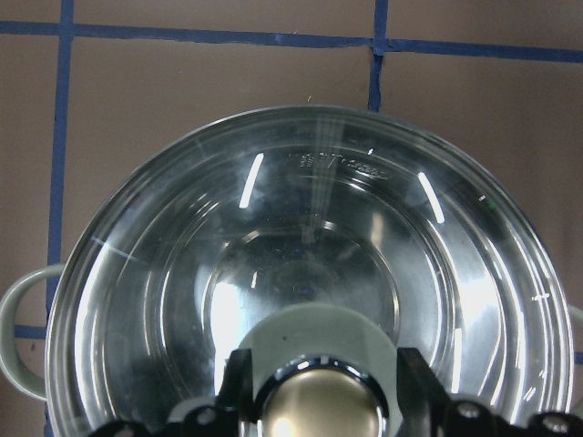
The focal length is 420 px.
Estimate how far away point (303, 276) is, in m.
0.290
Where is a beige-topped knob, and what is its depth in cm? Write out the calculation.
Position in the image: (319, 416)
Endpoints: (267, 402), (377, 402)
Apparent span = 377 - 267 = 110 px
Actual span ~ 3.7 cm
Distance = focal length * actual span / apparent span = 420 * 3.7 / 110 = 14.1 cm
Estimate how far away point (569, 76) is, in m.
0.331
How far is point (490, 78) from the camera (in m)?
0.330
